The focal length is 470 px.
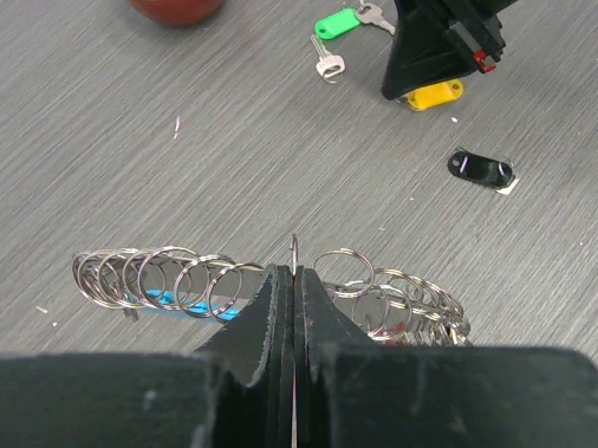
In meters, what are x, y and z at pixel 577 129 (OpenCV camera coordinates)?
(0.223, -0.076, 0.366)

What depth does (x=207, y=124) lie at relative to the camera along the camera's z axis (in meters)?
0.410

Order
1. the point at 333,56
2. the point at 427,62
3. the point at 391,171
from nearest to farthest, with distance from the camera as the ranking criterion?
the point at 427,62 < the point at 391,171 < the point at 333,56

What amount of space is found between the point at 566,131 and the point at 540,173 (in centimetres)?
4.5

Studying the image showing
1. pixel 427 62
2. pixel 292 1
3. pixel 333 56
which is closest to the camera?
pixel 427 62

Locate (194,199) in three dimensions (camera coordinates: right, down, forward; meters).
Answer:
(-0.087, -0.021, 0.385)

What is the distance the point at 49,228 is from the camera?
392 millimetres

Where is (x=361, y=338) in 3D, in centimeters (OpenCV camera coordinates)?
(1.2, 2.1, 8.7)

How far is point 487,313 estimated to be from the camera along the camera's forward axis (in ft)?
1.067

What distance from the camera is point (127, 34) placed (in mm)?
459

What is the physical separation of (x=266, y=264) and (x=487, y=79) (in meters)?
0.244

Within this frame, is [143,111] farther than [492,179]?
Yes

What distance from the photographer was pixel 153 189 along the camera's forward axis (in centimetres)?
39.3

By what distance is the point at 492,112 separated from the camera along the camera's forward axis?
380 millimetres

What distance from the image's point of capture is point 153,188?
393 mm

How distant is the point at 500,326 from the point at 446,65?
19.1cm

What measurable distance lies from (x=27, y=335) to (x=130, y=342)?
3.37 inches

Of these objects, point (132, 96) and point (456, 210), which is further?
point (132, 96)

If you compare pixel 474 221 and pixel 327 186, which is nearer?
pixel 474 221

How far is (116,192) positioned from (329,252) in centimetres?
19.1

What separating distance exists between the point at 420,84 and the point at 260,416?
1.133 feet

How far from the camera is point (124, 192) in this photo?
1.297 feet

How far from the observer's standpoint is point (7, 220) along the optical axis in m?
0.400
